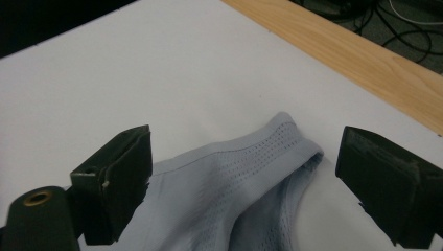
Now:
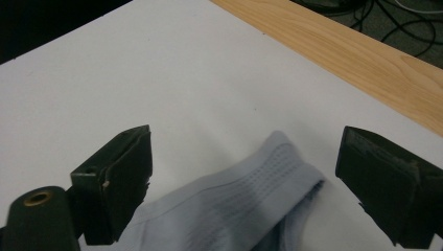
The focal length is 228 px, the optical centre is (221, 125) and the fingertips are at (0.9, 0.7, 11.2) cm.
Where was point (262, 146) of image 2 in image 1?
[268, 123]
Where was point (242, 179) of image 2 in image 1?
[249, 148]
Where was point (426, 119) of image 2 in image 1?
[413, 112]
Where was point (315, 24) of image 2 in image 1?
[316, 25]
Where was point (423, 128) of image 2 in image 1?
[409, 117]
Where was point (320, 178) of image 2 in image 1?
[318, 150]
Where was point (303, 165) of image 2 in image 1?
[304, 140]
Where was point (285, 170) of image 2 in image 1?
[288, 143]
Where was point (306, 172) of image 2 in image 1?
[306, 145]
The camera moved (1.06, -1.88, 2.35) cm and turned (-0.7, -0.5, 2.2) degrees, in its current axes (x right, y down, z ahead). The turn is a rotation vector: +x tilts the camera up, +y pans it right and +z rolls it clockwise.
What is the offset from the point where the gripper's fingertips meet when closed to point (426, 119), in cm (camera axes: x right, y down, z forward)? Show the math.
Match in image 1: (413, 112)
Lens distortion: small, but the point shifts too little to triangulate reliably
Depth ≈ 20.4 cm
Right of the camera ≈ 18.6 cm
Down from the camera ≈ -0.5 cm
From the fingertips = (right, down, depth) - fingertips = (18.6, -0.5, 20.4) - (0.9, 0.7, 11.2) = (17.7, -1.2, 9.2) cm
Between the fingers? no
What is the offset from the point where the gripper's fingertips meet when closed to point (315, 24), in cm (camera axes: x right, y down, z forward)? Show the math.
Match in image 1: (316, 25)
Lens distortion: small
Corrected for the turn = (316, 25) rotated by (0.7, 0.5, -2.2) degrees = (315, 18)
Shift in y = 18 - 24 = -6 px, too small to triangulate
Depth ≈ 29.4 cm
Right of the camera = (x - centre x) * depth / focal length = (315 - 221) * 29.4 / 228 = 12.1 cm
Down from the camera = (y - centre y) * depth / focal length = (24 - 125) * 29.4 / 228 = -13.0 cm
From the fingertips = (right, down, depth) - fingertips = (12.1, -13.0, 29.4) - (0.9, 0.7, 11.2) = (11.2, -13.7, 18.2) cm
Between the fingers? no
